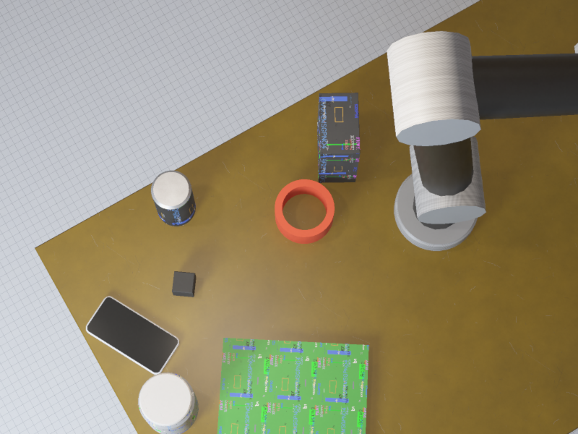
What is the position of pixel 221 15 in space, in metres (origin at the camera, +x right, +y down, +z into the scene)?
(-0.154, -0.459, 3.268)

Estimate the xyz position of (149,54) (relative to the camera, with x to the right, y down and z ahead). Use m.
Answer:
(-0.316, -0.367, 3.244)

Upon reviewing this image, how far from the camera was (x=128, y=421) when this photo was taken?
3036mm

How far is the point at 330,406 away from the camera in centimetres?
235.8

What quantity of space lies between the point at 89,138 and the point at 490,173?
1075 millimetres

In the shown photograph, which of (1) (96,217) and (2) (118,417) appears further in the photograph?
(2) (118,417)

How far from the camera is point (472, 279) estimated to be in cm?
242.5

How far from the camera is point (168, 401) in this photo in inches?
88.49

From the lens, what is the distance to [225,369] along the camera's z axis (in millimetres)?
2373

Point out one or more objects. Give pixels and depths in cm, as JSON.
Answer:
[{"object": "box", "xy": [338, 137], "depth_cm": 231.0}]

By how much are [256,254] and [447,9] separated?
1077 mm

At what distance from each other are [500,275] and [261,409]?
0.462 meters

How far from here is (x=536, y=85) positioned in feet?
6.141

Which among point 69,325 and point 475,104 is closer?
point 475,104

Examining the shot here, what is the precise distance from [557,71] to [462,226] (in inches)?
22.18

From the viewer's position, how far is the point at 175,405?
7.369 ft

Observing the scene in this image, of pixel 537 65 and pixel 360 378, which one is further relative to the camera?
pixel 360 378

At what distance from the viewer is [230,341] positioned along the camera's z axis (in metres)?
2.385
